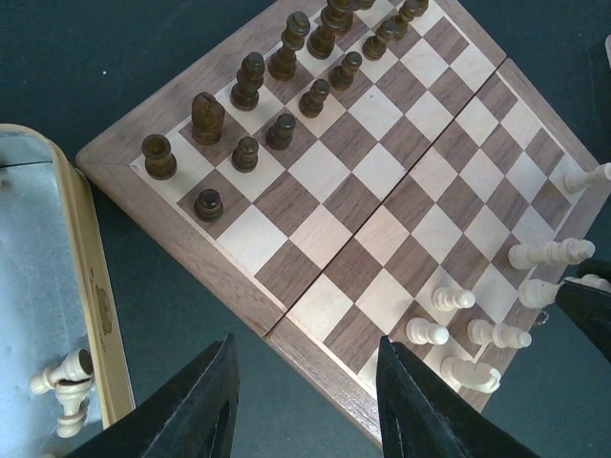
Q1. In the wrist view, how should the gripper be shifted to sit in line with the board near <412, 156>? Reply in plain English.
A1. Correction is 0.070 metres right and 0.006 metres up.

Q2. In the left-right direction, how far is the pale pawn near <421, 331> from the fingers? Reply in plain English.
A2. Roughly 0.067 metres right.

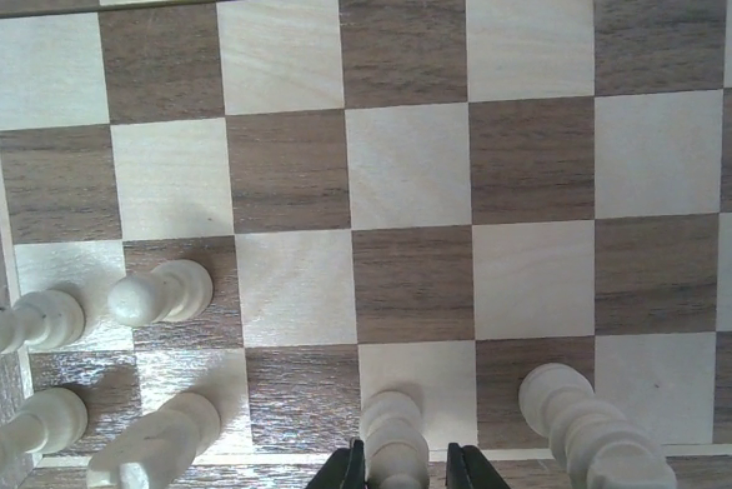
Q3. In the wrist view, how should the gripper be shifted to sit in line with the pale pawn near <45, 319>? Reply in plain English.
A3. Correction is 0.091 metres left and 0.014 metres up.

